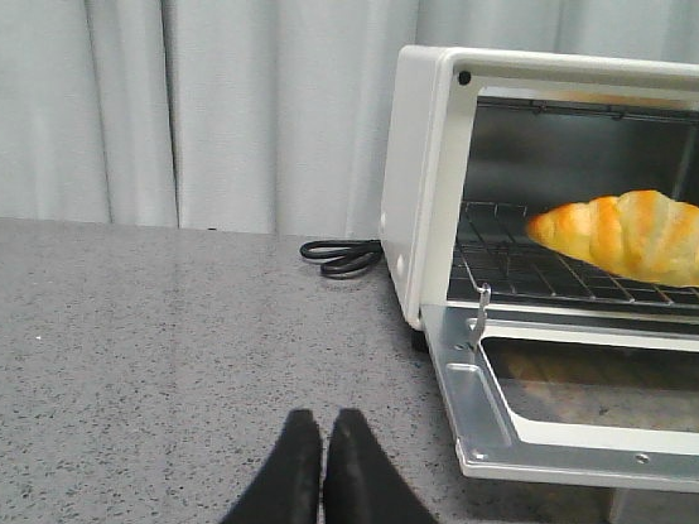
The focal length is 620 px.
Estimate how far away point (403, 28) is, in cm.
61.1
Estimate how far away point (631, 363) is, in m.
0.447
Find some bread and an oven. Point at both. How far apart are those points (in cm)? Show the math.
Bread: at (645, 236), depth: about 36.8 cm
Oven: at (583, 375), depth: about 42.5 cm
Difference in the image plane: about 9.1 cm
Depth difference = 42.5 - 36.8 = 5.7 cm
Straight-line distance = sqrt(difference in the image plane^2 + depth difference^2) = sqrt(9.1^2 + 5.7^2) = 10.7 cm
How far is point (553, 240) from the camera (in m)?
0.416
